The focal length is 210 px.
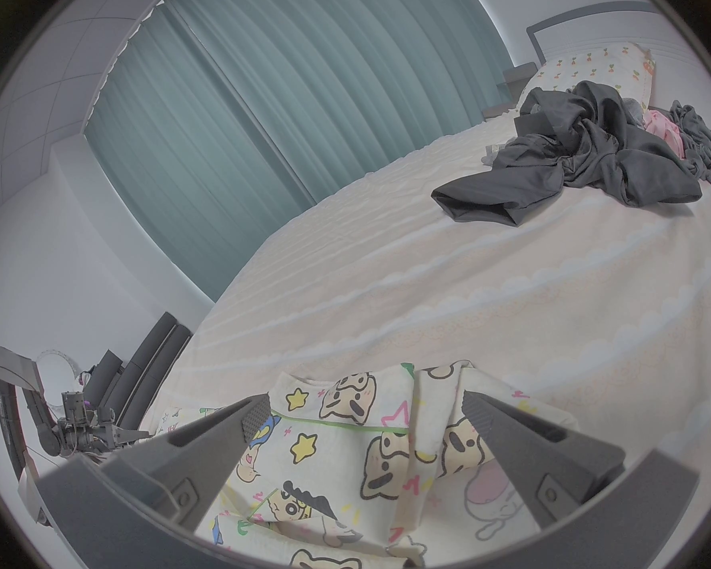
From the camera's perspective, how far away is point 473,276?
17.4 centimetres

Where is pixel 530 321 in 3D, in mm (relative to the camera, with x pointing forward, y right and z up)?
(116, 123, -25)

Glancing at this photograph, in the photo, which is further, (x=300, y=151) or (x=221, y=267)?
(x=221, y=267)

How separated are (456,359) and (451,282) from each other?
0.08m

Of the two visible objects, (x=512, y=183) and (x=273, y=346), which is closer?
(x=512, y=183)

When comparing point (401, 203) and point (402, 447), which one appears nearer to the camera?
point (402, 447)

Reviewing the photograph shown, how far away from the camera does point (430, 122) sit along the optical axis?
1048 millimetres

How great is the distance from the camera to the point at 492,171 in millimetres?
229

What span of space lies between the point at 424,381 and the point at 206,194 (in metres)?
1.96

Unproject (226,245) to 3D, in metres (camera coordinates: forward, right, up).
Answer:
(1.706, -1.179, 0.368)

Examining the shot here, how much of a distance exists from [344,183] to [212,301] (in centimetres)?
197.5

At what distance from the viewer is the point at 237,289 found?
721 millimetres

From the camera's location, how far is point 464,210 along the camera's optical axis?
0.818ft

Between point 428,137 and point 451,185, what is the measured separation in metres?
1.22

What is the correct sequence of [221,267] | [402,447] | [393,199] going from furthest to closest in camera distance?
[221,267] > [393,199] > [402,447]

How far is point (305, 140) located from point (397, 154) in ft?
1.97

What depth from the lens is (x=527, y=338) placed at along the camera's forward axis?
0.360 ft

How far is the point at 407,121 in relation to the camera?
106.2cm

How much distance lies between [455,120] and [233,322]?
5.198 ft

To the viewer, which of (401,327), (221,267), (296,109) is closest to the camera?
(401,327)

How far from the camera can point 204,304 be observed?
2014 mm

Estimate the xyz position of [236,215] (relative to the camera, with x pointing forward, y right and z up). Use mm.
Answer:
(1520, -973, 573)

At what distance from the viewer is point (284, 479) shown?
0.10 metres
